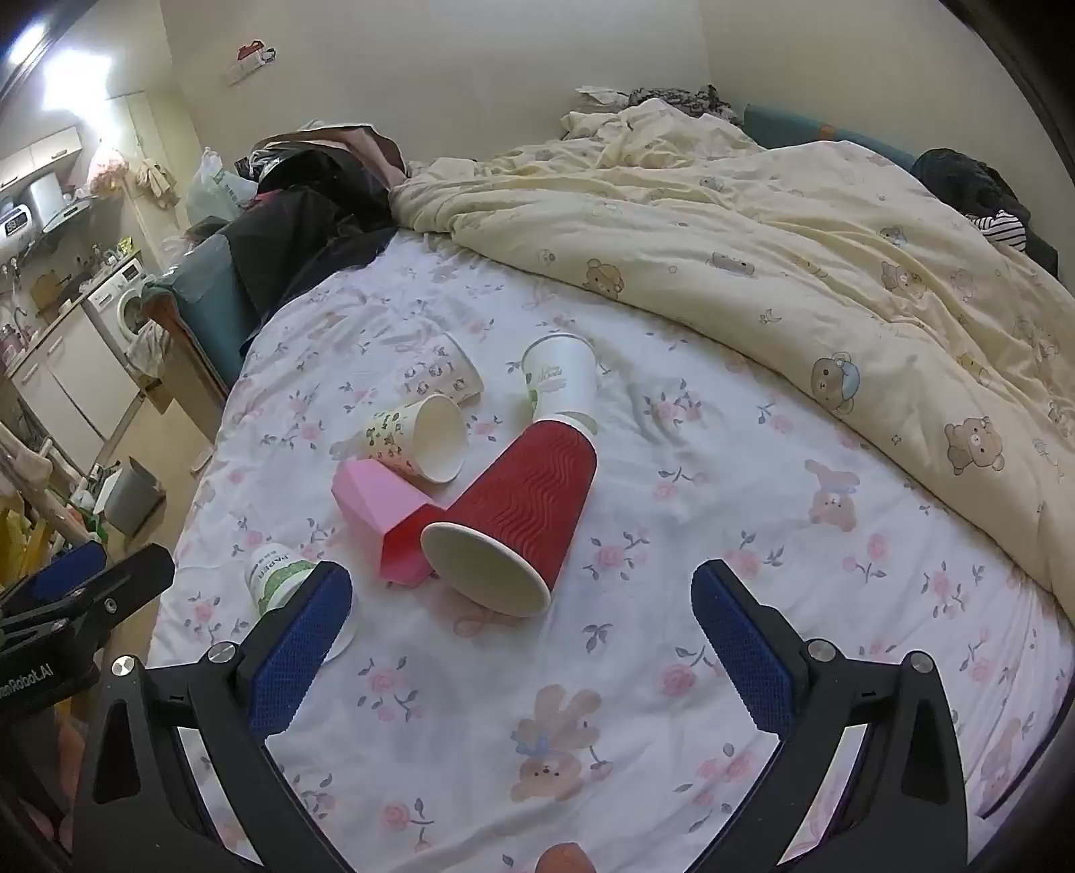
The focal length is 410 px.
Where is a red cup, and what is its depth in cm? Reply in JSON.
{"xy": [502, 544], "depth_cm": 20.6}
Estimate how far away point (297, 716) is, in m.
0.215
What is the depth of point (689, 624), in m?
0.229
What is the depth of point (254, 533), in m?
0.328
